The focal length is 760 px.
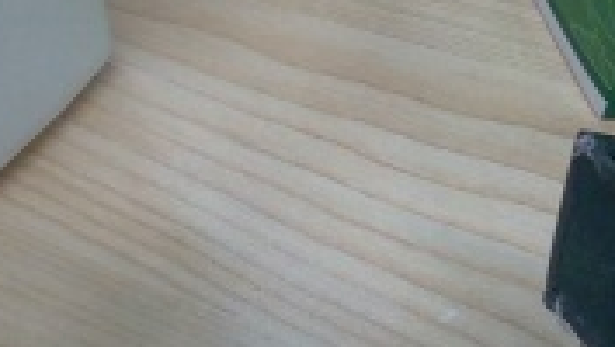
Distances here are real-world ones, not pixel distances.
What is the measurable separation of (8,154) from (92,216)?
0.076 ft

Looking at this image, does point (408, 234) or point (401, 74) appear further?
point (401, 74)

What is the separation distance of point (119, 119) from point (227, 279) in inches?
2.02

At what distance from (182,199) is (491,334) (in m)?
0.06

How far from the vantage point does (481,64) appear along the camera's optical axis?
185 millimetres

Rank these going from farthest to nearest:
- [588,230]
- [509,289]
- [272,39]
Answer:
[272,39] > [509,289] > [588,230]

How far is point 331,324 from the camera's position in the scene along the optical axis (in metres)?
0.14

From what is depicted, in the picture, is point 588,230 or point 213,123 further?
point 213,123

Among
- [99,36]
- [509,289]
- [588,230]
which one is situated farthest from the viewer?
[99,36]

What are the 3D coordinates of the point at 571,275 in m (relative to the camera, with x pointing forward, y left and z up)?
(0.095, -0.030, -0.012)

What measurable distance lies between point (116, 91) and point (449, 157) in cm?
7.8

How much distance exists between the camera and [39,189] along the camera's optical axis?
15.8 centimetres

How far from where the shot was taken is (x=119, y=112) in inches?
6.84

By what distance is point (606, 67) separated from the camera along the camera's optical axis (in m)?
0.17

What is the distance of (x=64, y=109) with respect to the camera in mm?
174

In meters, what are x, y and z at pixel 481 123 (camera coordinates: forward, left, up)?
(0.172, -0.037, 0.011)

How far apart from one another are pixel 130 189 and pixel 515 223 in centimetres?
7.8

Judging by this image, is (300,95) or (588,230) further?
(300,95)

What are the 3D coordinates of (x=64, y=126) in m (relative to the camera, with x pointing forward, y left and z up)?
(0.171, 0.057, 0.011)

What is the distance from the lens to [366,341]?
13.7cm

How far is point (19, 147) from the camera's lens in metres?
0.16

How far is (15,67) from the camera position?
146mm
